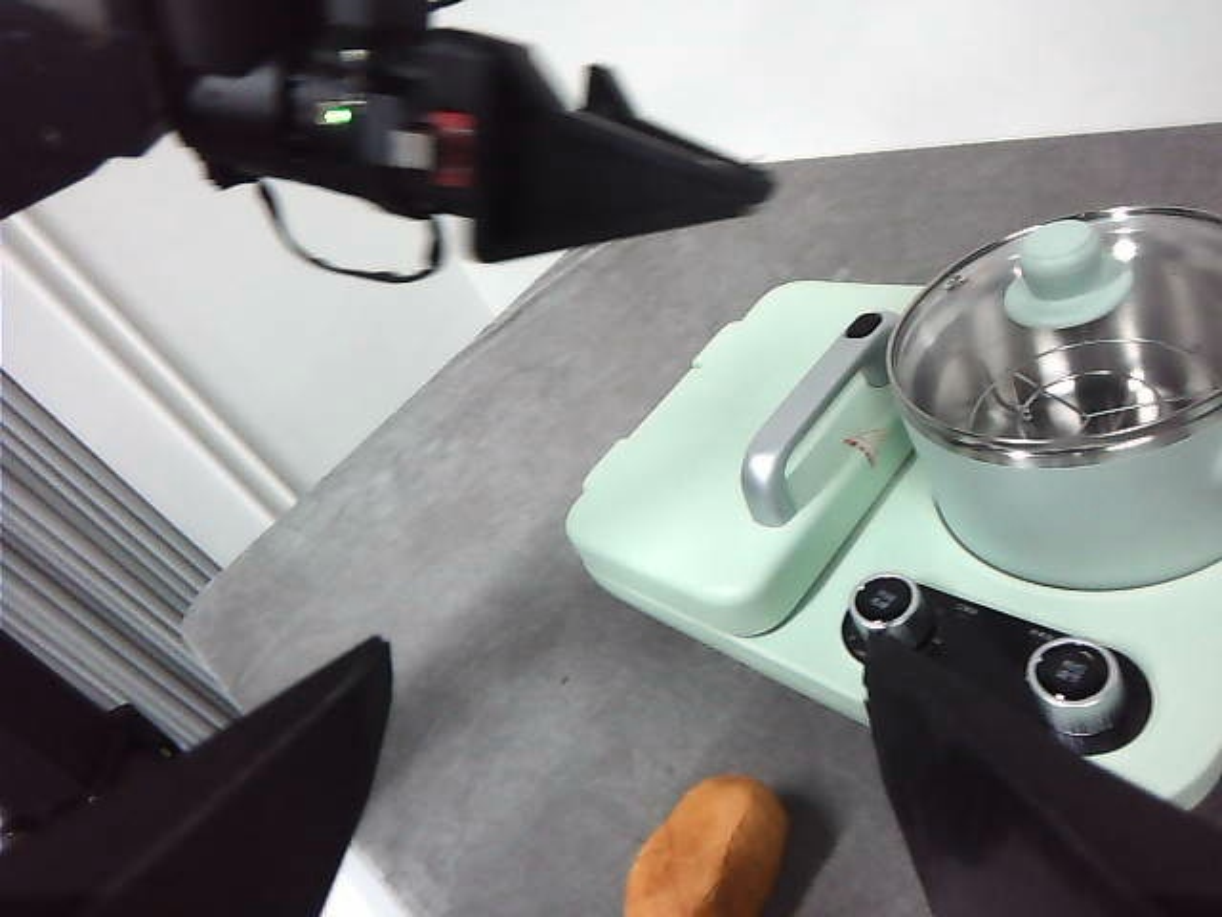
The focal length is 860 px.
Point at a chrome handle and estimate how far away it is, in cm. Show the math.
Location: (860, 348)
Opposite edges: (750, 509), (889, 312)
Size in pixels = sqrt((889 - 750)^2 + (509 - 312)^2) = 241 px
Real size ≈ 13.2 cm
Depth = focal length * real size / size in pixels = 860 * 13.2 / 241 = 47.1 cm
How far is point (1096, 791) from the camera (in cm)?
7.9
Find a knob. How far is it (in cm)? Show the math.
Location: (1075, 682)
Opposite edges: (1074, 639), (1074, 734)
Size in pixels = 734 - 639 = 95 px
Real size ≈ 3.7 cm
Depth = focal length * real size / size in pixels = 860 * 3.7 / 95 = 33.5 cm
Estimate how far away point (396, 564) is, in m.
0.750
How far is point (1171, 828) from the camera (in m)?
0.073
